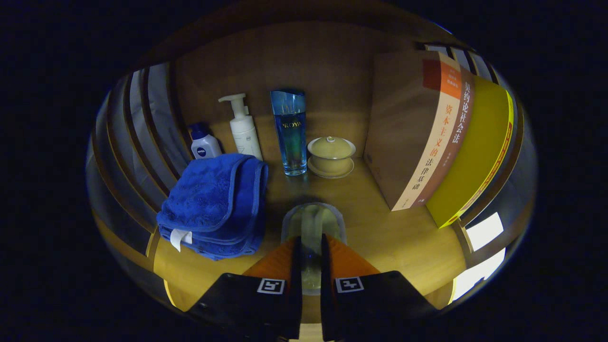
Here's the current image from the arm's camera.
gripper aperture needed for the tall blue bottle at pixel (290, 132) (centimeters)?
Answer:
4.9 cm
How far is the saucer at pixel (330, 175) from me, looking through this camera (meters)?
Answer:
0.303 m
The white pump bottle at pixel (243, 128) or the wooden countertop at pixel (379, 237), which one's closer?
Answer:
the wooden countertop
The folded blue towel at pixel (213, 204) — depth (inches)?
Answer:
6.9 in
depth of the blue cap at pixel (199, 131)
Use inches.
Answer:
10.5 in
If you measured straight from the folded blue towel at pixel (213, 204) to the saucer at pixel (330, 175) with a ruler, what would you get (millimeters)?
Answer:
215 mm
